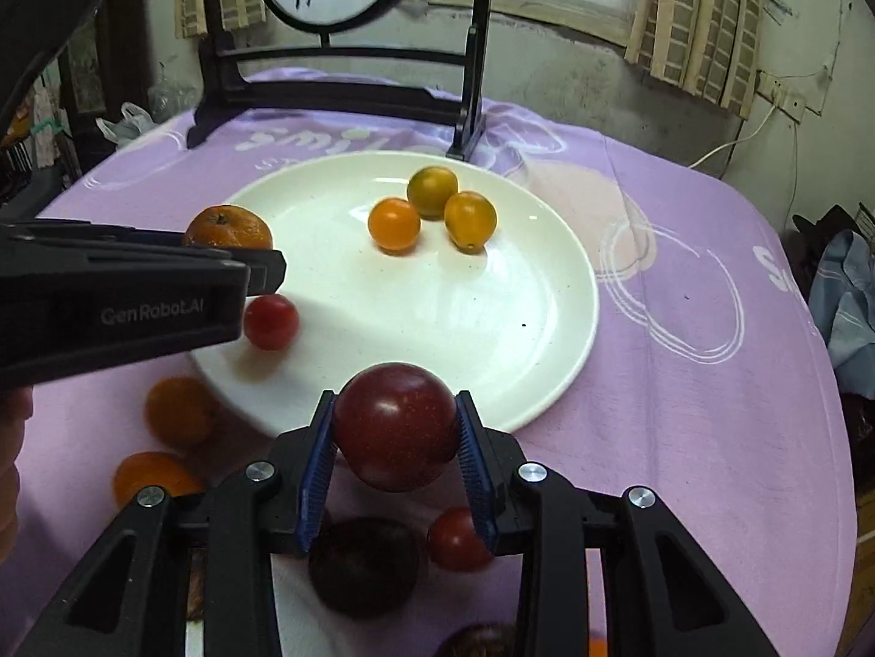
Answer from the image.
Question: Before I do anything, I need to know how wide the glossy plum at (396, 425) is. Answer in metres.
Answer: 0.036 metres

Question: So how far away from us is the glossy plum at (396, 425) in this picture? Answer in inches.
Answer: Somewhere near 3.8 inches.

